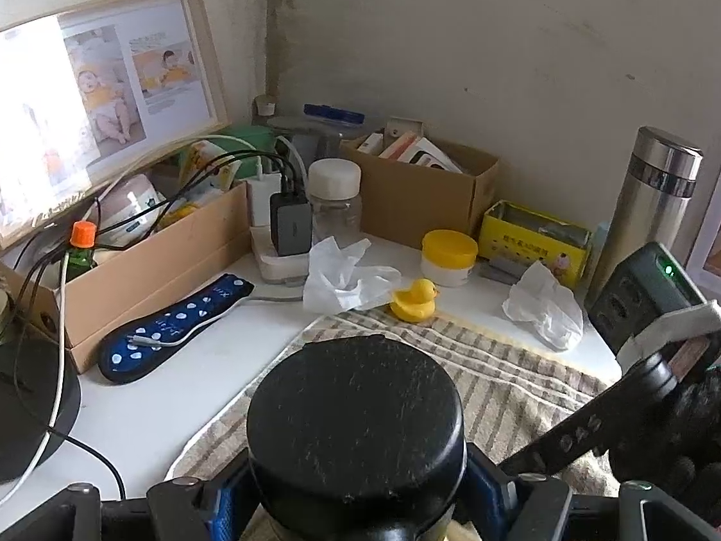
the yellow-lidded jar seen at (448, 253) distance from viewpoint:
55.1 centimetres
the yellow-lidded jar seen at (448, 253) aperture needed:
6.5 centimetres
sensor-to-striped towel seen at (516, 393) distance:
42.5 centimetres
